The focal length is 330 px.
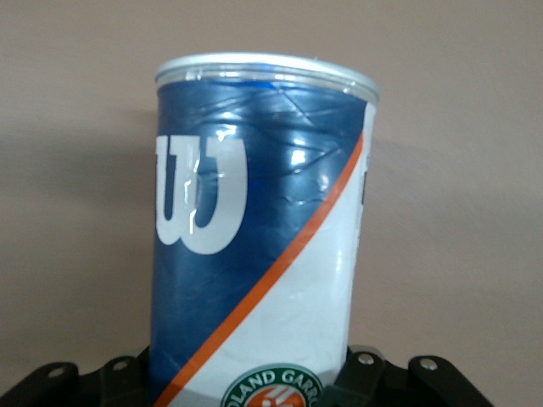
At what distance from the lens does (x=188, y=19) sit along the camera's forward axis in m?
0.17

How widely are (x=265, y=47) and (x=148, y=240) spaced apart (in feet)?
0.41

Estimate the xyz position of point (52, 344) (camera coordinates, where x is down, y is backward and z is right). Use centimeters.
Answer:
(8.2, -19.1, -13.0)

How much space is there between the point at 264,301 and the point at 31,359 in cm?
18.4

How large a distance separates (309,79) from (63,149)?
153mm

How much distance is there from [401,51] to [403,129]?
0.139ft

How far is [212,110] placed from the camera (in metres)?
0.09

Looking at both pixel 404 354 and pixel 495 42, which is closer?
pixel 495 42

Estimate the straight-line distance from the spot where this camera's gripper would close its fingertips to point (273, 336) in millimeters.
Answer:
77

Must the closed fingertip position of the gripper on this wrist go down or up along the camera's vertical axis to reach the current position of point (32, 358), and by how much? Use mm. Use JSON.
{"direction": "down", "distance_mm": 30}

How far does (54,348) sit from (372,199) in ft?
0.67

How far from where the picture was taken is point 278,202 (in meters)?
0.09

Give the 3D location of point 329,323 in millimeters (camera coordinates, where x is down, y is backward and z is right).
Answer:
(35, -98, 17)

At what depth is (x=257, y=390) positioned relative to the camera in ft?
0.30

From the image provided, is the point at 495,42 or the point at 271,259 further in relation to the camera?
the point at 495,42

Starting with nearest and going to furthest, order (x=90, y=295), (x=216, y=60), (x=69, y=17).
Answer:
(x=216, y=60) → (x=69, y=17) → (x=90, y=295)

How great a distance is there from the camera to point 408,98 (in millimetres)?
184

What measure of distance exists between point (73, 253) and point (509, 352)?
276 mm

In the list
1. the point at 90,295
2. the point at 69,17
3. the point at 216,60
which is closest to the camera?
the point at 216,60

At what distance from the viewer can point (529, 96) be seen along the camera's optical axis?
188mm

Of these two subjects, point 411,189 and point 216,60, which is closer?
point 216,60

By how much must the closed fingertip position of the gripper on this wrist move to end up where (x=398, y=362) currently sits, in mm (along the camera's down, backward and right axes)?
(40, -43, 90)

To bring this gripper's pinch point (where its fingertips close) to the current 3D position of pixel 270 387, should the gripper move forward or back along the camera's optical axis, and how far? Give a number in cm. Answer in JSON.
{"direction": "back", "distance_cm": 7.2}

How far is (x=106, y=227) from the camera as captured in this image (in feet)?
0.60

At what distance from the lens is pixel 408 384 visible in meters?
0.10

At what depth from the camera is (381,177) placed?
0.621 feet

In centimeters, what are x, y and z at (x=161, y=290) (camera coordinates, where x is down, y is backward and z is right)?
(2.6, -9.8, -3.3)
